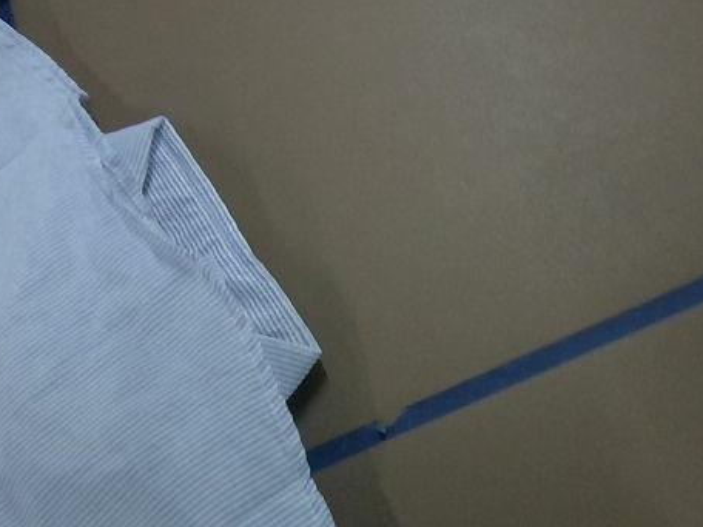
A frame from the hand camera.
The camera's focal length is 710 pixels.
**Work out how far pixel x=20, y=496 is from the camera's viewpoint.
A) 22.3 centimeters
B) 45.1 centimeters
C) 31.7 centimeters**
C)

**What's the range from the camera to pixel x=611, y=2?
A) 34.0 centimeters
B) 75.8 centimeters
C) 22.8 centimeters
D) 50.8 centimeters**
A)

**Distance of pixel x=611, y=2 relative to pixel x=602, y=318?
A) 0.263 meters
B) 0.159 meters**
B)

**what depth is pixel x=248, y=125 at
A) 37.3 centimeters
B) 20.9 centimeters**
A)

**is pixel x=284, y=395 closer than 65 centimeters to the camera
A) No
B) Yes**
B)

